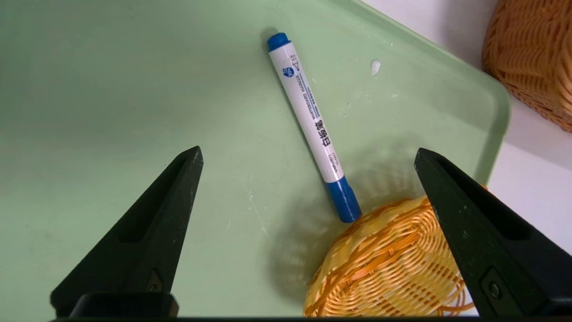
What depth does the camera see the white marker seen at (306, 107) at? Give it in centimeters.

19.1 cm

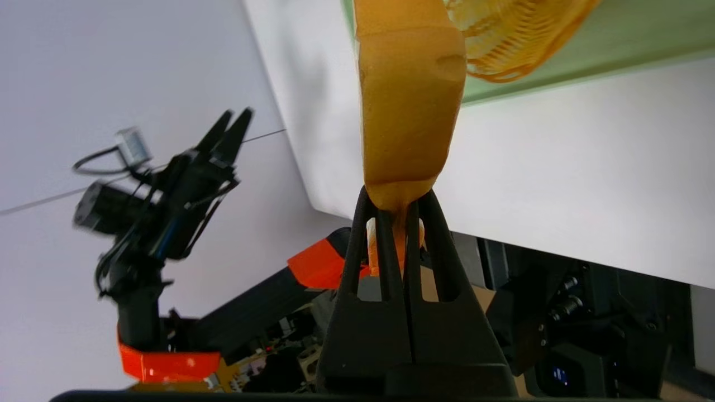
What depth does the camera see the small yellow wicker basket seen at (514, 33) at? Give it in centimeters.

25.3 cm

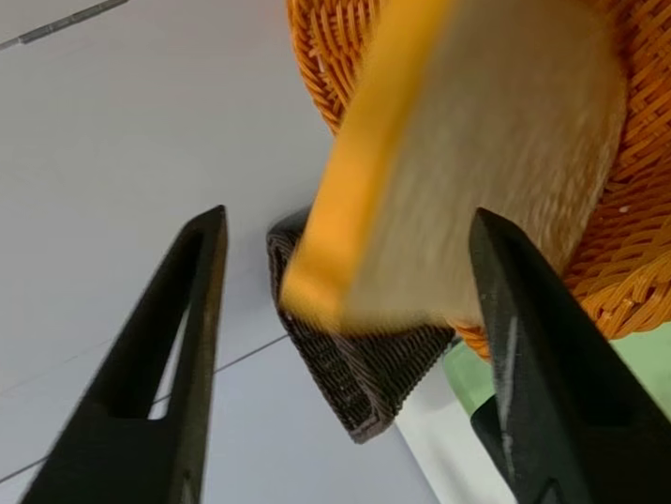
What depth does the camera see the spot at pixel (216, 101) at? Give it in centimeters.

35.1 cm

